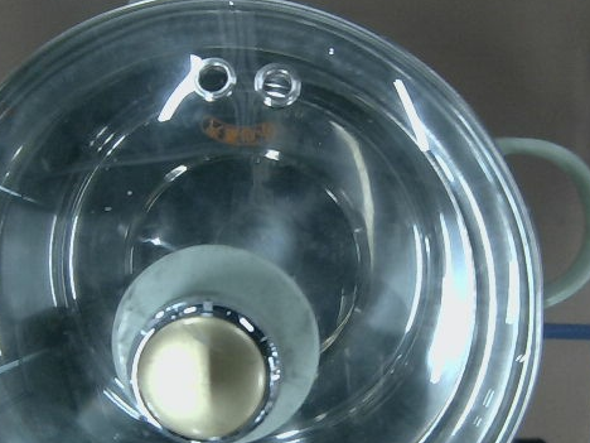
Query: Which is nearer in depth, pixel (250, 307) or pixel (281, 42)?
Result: Pixel (250, 307).
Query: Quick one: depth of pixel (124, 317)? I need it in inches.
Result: 7.6 inches.
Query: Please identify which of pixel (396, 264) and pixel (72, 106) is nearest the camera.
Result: Pixel (72, 106).
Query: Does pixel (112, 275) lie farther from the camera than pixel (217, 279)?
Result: Yes.
